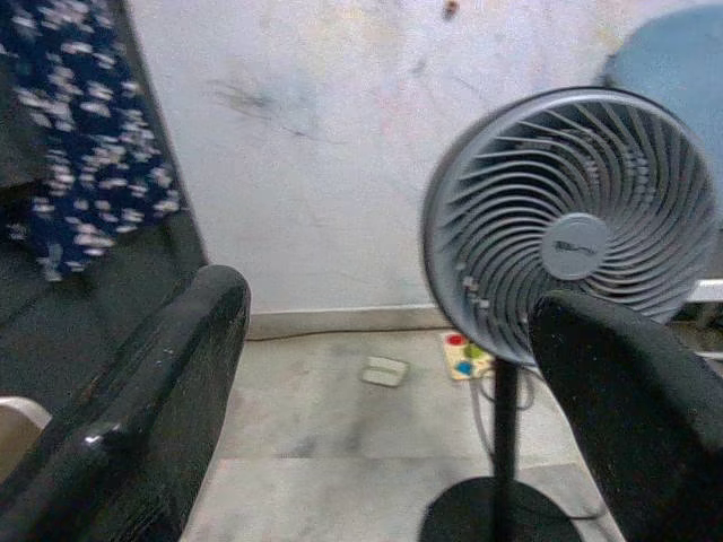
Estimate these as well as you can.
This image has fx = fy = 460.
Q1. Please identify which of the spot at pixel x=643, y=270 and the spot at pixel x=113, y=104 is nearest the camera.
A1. spot at pixel x=643, y=270

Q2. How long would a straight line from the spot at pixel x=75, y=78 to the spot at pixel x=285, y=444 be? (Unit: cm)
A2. 82.0

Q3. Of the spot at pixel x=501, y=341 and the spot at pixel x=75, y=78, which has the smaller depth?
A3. spot at pixel x=501, y=341

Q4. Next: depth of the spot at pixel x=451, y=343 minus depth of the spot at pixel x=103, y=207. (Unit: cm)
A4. 37.8

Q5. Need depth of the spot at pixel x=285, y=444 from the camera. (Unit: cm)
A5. 101.9

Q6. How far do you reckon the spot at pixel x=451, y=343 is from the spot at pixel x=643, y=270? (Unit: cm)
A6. 85.6

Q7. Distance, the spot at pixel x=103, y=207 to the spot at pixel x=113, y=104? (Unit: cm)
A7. 19.1

